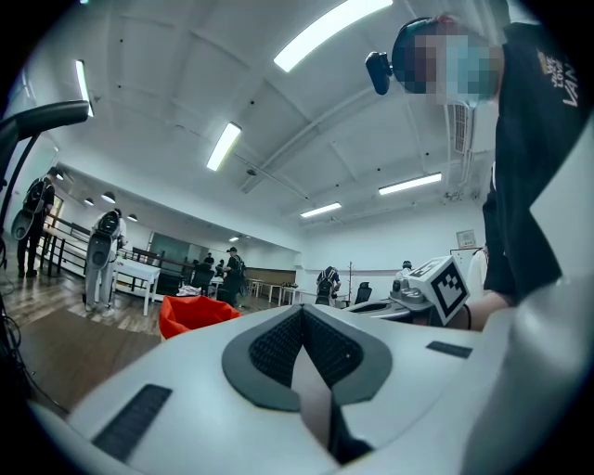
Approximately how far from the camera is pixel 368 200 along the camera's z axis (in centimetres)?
354.3

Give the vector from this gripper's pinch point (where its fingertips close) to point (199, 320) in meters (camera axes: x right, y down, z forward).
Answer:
(-0.268, 0.173, 0.182)

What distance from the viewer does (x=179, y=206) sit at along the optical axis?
2.804 meters

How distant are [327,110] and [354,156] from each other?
1.069 m

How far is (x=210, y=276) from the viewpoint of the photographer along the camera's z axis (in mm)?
2545

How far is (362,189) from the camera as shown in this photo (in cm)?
320.0

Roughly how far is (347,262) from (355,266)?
273mm

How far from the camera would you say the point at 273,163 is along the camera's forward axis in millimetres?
2985

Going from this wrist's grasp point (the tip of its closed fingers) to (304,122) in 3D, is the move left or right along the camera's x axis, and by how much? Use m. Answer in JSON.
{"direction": "right", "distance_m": 0.122}

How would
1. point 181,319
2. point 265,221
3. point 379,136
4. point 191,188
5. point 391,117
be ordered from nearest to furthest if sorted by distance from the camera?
1. point 181,319
2. point 391,117
3. point 379,136
4. point 191,188
5. point 265,221

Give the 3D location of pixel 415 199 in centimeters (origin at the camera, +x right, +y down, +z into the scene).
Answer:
(308.6, -92.6, 298.6)

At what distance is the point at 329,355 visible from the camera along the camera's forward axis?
0.070 meters

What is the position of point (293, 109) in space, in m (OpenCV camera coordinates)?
(-0.064, -2.115, 1.874)

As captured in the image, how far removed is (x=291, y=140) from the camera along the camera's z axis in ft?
7.644

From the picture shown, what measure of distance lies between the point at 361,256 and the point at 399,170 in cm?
244.2

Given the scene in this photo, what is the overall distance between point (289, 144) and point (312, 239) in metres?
3.466

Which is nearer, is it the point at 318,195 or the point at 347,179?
the point at 347,179

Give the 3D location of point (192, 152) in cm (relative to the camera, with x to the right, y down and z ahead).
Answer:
(-254.5, -200.8, 263.6)

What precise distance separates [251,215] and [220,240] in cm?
182.5

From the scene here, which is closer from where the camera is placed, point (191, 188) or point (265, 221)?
point (191, 188)

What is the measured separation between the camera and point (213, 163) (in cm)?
216.2

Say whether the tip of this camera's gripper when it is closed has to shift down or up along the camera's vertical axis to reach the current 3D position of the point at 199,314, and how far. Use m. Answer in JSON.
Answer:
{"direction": "down", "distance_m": 0.159}

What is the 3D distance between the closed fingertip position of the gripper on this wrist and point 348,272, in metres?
4.218

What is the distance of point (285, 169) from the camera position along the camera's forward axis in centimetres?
315.7

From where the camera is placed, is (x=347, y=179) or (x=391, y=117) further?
(x=347, y=179)

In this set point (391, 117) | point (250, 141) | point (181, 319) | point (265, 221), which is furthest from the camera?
point (265, 221)

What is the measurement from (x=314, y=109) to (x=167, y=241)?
18.123ft
